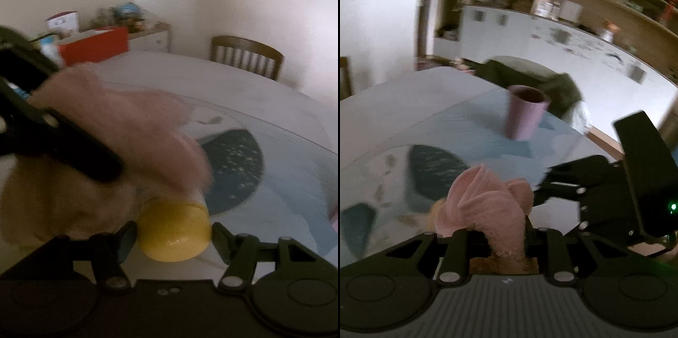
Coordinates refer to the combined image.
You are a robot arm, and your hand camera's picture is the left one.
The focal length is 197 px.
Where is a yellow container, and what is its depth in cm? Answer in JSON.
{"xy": [174, 232], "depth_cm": 12.3}
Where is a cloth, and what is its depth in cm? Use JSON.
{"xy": [127, 126], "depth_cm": 8.8}
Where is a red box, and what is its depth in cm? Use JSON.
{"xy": [95, 47], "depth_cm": 52.6}
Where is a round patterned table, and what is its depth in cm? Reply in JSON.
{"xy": [271, 105], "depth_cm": 39.9}
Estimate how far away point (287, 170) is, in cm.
26.7
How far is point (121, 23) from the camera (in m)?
0.911
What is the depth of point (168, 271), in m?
0.175
